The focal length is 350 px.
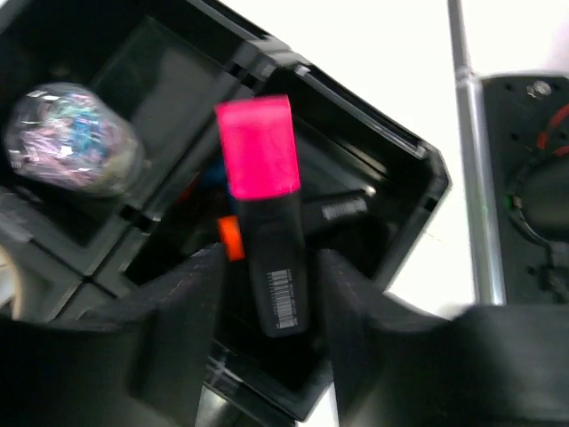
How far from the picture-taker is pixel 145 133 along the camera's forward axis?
0.25m

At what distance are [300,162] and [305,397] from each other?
0.511ft

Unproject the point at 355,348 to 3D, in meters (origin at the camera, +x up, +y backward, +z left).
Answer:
(-0.028, -0.074, -0.015)

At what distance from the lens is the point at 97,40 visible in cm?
22.7

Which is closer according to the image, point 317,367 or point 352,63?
point 317,367

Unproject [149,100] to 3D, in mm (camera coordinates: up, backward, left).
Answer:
(83, -250, 97)

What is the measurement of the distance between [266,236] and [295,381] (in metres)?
0.08

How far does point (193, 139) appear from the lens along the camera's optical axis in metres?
0.17

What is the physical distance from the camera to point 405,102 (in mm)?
268

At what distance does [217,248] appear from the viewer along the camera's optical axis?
0.471 feet

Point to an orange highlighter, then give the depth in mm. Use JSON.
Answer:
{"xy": [230, 238], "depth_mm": 148}

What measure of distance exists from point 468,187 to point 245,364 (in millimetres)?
209

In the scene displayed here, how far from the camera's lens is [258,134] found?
0.12 meters

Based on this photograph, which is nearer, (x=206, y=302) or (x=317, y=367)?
(x=206, y=302)

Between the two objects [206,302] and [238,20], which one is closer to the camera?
[206,302]

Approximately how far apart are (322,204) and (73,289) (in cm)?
14.6

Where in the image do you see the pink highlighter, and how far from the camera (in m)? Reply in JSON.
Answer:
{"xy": [263, 213], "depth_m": 0.135}

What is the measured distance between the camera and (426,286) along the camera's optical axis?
0.25m

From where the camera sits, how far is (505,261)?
25.2cm
